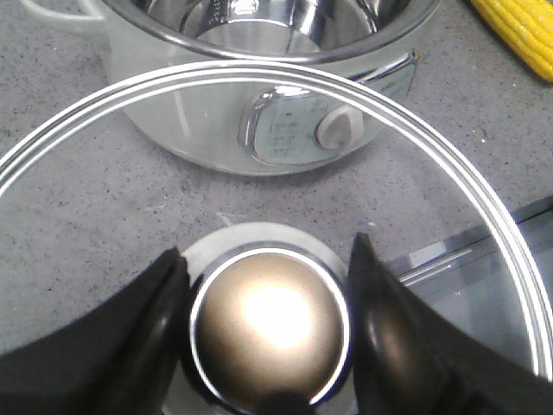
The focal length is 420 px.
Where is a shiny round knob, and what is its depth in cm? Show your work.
Pixel: (270, 323)
Opposite edges: (190, 338), (347, 318)
Size in the image = √((347 − 190)² + (338 − 318)²) = 158 px
True size ≈ 3.8 cm
Distance = focal length × true size / size in the image = 420 × 3.8 / 158 = 10.1 cm
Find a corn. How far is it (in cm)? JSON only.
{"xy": [523, 22], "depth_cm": 41.8}
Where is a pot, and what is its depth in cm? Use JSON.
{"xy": [365, 42], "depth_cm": 23.0}
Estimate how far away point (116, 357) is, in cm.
7.2
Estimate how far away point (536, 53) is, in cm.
41.1
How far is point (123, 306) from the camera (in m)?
0.09
